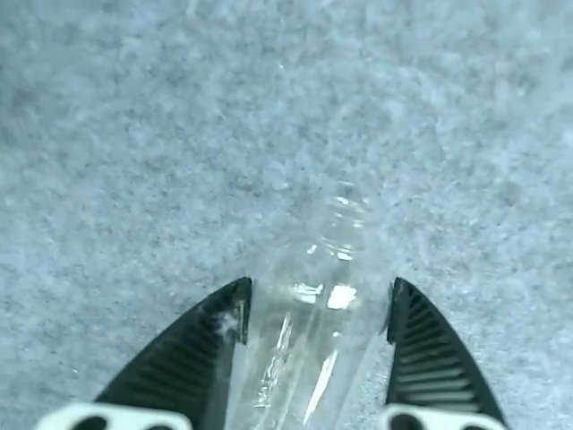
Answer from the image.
In this picture, how far from the camera is point (187, 390)?
Options: 0.084 m | 0.154 m | 0.046 m
0.084 m
In this picture, how far from the camera is point (351, 279)?
Options: 0.076 m | 0.134 m | 0.042 m | 0.239 m
0.134 m
In this picture, how far from the camera is point (492, 111)?
Options: 0.245 m | 0.358 m | 0.115 m | 0.168 m
0.115 m
In this picture, how far from the camera is point (3, 285)?
Options: 0.151 m | 0.053 m | 0.106 m | 0.075 m
0.151 m
In this picture, how far from the camera is point (102, 278)?
Options: 0.270 m | 0.147 m | 0.496 m
0.147 m
In this picture, how far from the camera is point (212, 191)?
Options: 0.130 m | 0.248 m
0.130 m
